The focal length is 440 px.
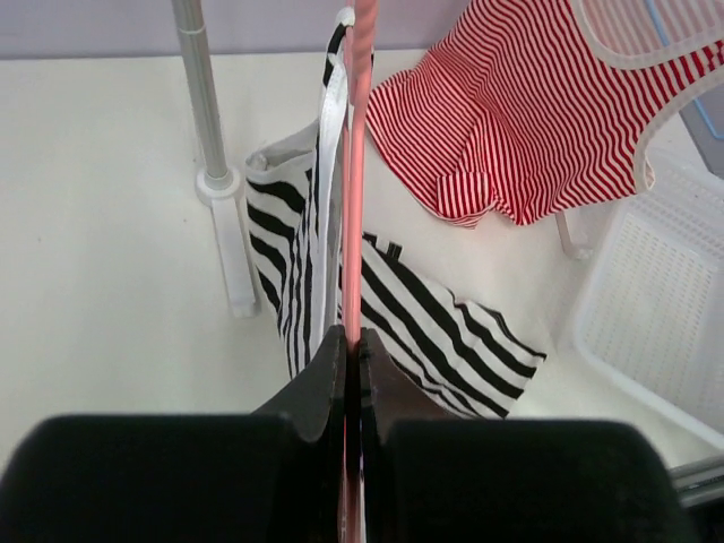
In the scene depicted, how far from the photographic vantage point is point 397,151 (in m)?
0.653

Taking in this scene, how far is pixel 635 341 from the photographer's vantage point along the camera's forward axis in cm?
60.8

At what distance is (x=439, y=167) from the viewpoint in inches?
25.71

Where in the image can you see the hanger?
[360, 170]

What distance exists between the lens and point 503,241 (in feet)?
2.091

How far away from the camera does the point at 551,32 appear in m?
0.515

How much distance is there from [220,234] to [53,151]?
0.844 feet

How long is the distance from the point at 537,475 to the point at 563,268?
0.668 m

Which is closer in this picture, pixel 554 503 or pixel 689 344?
pixel 554 503

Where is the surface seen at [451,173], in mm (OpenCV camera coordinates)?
(124, -143, 618)

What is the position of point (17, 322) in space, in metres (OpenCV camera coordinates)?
(-0.395, 0.054, 0.498)

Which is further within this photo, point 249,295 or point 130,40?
point 130,40

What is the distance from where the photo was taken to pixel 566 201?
21.90 inches

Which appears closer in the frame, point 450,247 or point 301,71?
point 450,247

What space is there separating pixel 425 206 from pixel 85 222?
44.9 centimetres

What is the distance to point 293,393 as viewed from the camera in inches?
3.38

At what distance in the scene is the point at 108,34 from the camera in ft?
1.992

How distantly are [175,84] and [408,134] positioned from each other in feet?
1.152
